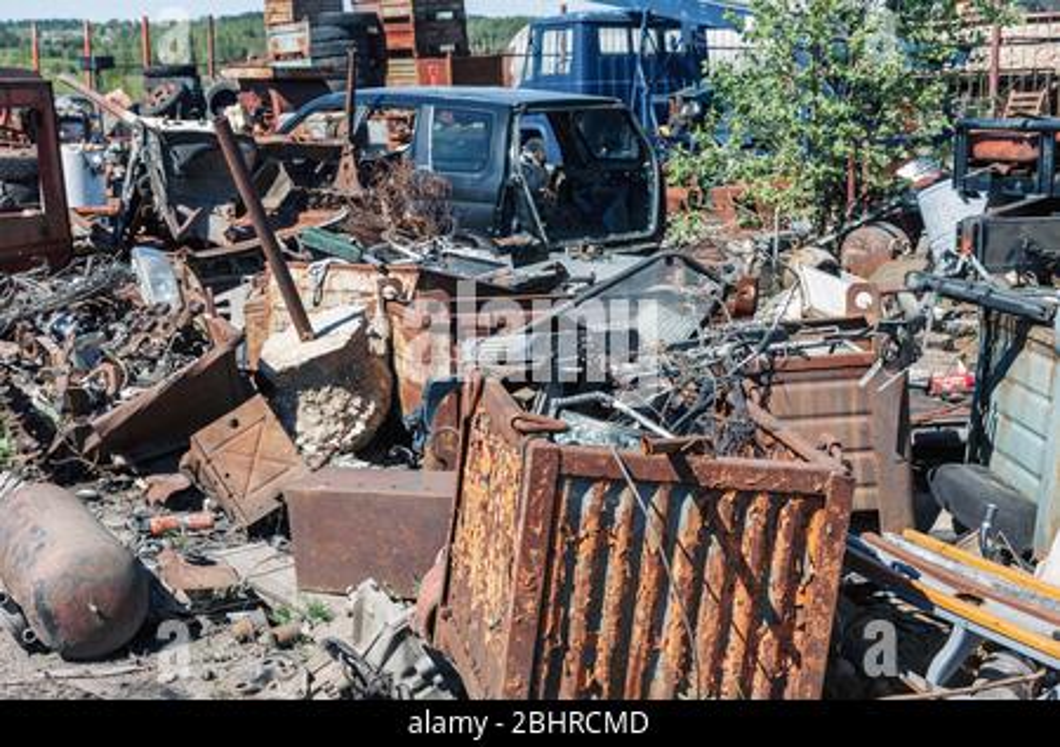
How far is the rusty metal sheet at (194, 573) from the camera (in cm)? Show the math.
Edges: (156, 558), (241, 584)
Actual size ≈ 39.0 cm
Apparent size = sqrt((241 - 156)^2 + (584 - 558)^2) = 89 px
Focal length ≈ 1300 px
Depth = focal length * actual size / apparent size = 1300 * 39.0 / 89 = 569.7 cm
